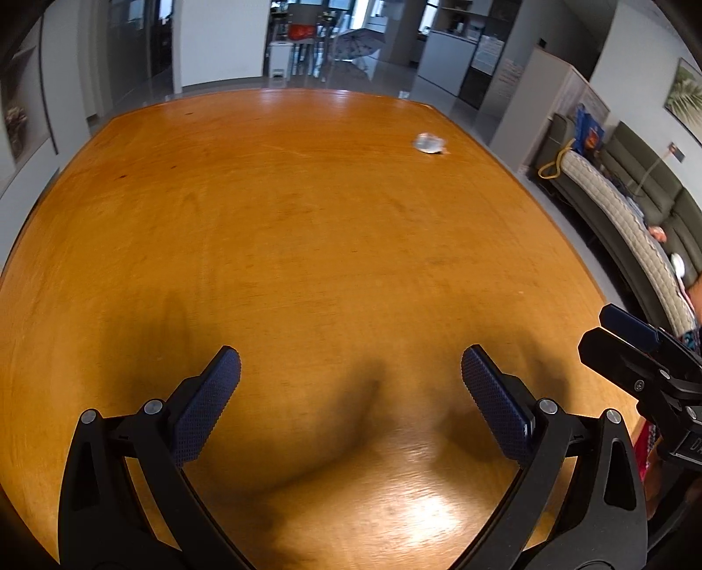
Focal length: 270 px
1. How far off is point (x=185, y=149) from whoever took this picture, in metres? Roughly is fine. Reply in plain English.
The distance between the lens and point (x=185, y=149) is 0.25 m.
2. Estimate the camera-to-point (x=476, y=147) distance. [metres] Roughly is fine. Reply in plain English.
From where the picture was taken, point (x=476, y=147) is about 0.43 m away.
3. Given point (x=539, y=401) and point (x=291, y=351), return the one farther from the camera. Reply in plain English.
For point (x=539, y=401) versus point (x=291, y=351), the deeper object is point (x=291, y=351).
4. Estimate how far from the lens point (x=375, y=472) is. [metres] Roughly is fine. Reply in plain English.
The camera is separated from point (x=375, y=472) by 0.12 m.
